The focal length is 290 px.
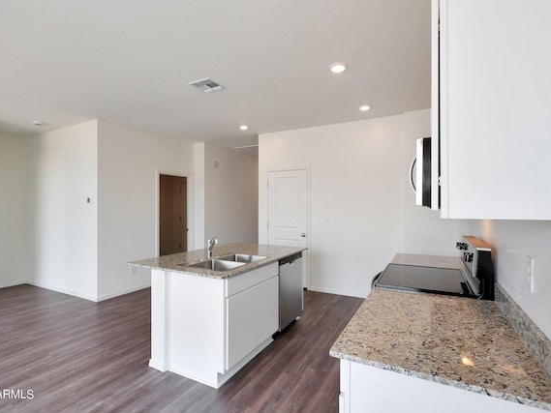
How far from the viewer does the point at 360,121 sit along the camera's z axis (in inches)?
174

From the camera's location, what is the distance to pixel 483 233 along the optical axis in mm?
2052

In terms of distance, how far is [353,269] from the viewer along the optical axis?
449 centimetres

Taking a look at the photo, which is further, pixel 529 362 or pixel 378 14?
pixel 378 14

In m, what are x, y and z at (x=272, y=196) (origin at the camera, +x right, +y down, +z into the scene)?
(-0.05, -0.17, 5.16)

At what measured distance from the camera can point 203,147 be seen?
5907mm

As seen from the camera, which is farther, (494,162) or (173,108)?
(173,108)

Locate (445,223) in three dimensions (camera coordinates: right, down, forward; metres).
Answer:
(2.24, 0.23, 3.88)

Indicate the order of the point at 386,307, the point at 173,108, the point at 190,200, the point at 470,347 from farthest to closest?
1. the point at 190,200
2. the point at 173,108
3. the point at 386,307
4. the point at 470,347

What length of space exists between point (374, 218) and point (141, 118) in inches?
145

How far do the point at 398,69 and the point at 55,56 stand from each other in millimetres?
2961

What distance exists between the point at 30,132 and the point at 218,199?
135 inches

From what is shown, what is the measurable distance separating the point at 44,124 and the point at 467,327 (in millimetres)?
5731

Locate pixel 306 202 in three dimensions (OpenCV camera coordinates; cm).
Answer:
(51, -6, 488)

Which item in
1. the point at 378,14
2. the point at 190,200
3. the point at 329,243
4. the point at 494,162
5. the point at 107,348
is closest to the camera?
the point at 494,162

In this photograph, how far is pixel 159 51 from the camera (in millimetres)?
2366

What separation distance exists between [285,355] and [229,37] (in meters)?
2.76

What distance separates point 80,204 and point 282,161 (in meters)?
3.25

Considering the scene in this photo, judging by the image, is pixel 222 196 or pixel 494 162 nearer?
pixel 494 162

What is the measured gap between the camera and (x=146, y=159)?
5039mm

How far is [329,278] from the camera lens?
4.68 m

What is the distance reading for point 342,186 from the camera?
4.59 meters

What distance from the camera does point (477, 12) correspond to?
36.3 inches
